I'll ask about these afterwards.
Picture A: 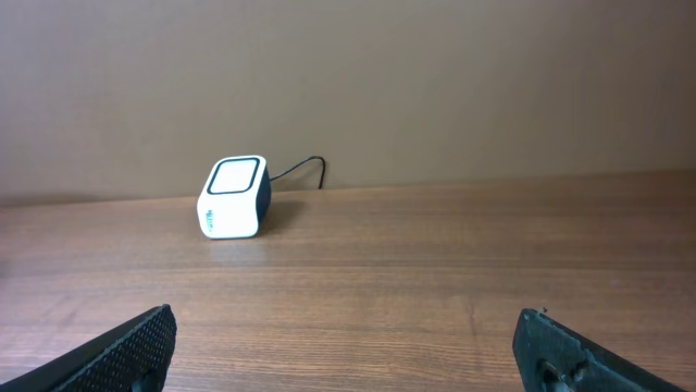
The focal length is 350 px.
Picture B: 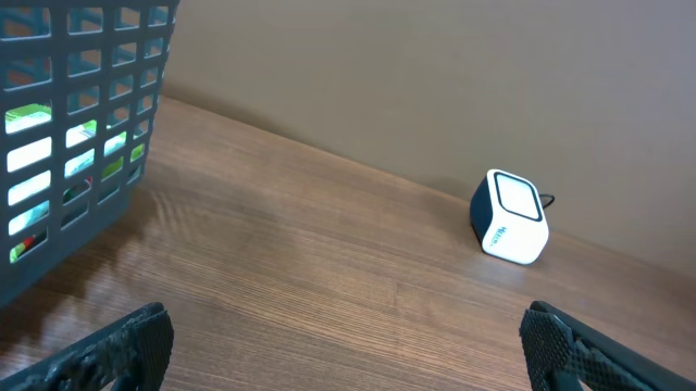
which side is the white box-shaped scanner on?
right
